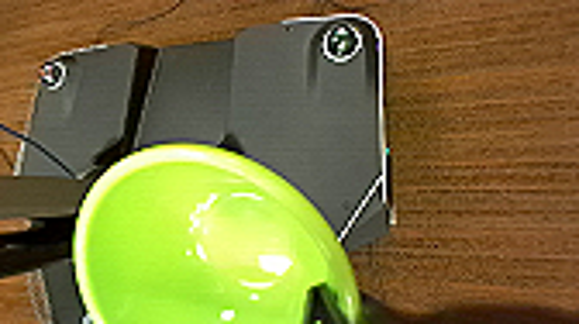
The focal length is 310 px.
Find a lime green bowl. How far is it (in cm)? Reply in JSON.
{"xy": [208, 246], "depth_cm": 15.7}
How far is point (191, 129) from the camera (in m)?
0.538
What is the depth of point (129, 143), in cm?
54.7
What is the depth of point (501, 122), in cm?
58.0
